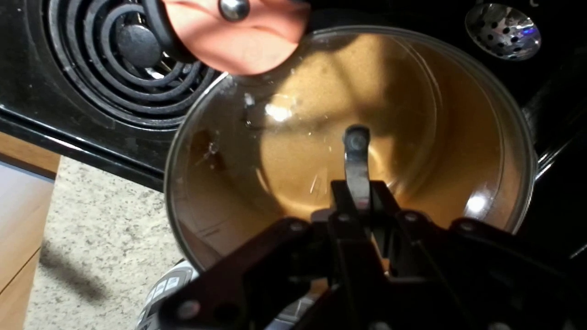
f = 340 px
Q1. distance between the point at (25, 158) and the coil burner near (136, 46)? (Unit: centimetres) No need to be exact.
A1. about 142 cm

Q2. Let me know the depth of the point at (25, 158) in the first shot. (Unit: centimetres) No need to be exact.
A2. about 135 cm

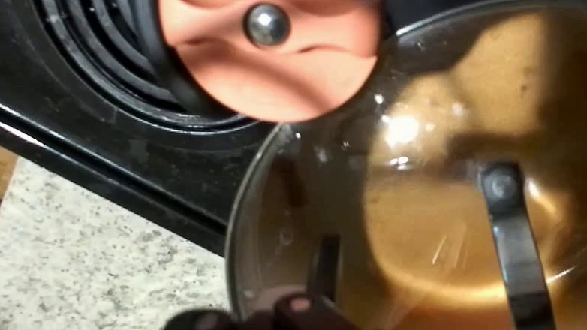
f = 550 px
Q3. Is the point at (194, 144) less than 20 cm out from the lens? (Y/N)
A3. N

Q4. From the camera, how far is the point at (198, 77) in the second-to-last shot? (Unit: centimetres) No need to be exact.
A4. about 30 cm

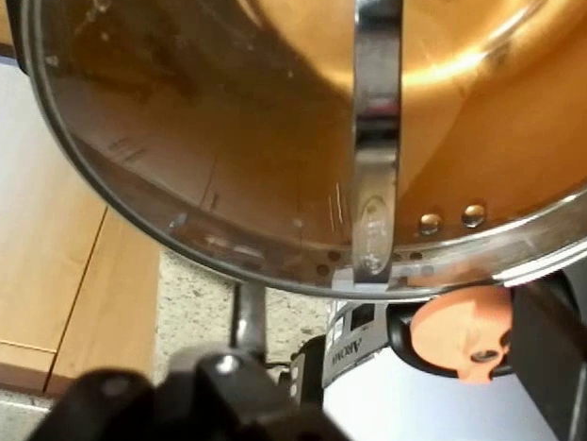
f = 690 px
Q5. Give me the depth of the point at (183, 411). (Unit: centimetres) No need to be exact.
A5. about 12 cm

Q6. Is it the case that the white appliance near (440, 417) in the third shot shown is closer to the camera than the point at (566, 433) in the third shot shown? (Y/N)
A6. N

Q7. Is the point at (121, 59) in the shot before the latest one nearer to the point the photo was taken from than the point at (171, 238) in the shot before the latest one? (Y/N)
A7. Y

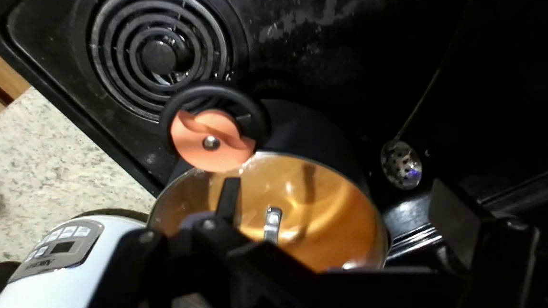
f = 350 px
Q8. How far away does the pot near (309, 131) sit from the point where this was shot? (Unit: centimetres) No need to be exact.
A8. about 34 cm

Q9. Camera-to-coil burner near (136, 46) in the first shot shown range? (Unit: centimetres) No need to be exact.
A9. about 29 cm

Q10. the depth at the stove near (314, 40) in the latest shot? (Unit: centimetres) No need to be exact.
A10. about 37 cm

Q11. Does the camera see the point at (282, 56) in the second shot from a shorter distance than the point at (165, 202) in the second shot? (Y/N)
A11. Y

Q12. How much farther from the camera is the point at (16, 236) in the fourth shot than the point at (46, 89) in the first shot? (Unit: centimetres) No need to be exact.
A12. 27 cm

